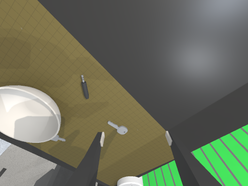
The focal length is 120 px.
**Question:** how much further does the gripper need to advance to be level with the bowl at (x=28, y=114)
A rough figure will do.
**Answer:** 10 centimetres

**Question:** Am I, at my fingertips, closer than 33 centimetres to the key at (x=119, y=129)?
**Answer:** yes

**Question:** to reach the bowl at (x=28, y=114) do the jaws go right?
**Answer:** no

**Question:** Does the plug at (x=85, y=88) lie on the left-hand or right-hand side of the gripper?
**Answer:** left

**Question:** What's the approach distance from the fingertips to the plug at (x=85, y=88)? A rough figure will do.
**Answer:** 10 centimetres

